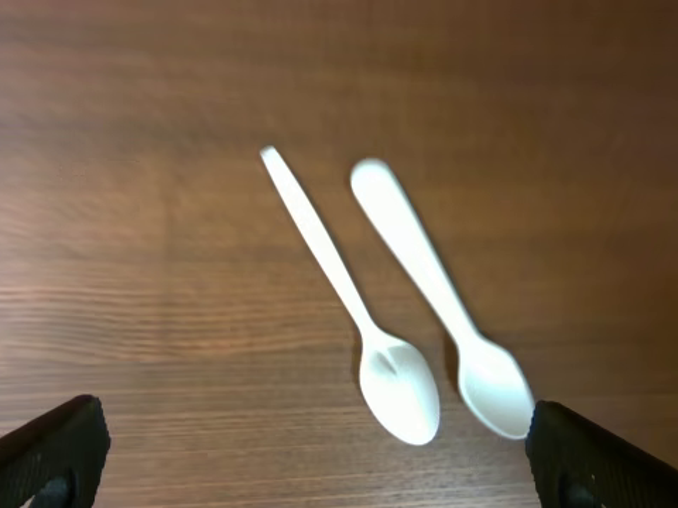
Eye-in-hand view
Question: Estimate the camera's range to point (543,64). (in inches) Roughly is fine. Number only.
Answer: 10

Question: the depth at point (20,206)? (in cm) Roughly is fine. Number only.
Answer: 20

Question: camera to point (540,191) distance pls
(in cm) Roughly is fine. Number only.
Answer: 26

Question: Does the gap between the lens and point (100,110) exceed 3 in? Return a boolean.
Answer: true

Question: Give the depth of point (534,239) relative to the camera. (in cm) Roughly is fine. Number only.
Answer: 25

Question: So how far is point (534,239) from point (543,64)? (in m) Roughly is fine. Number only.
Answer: 0.10

